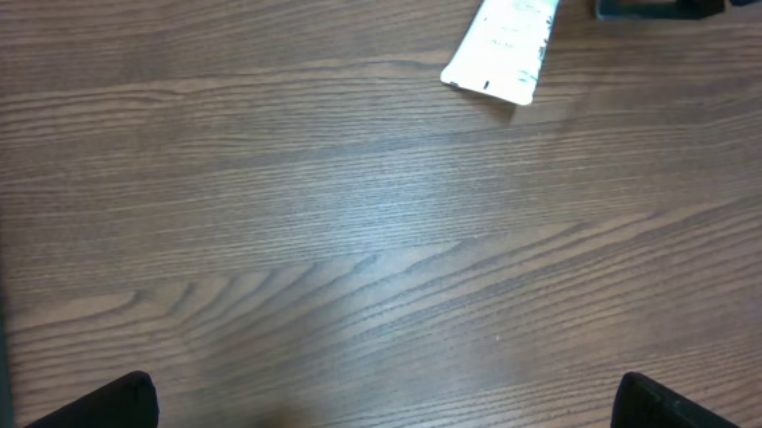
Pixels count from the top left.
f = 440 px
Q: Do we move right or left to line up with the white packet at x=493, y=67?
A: right
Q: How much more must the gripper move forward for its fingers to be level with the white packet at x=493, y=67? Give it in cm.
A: 31.7
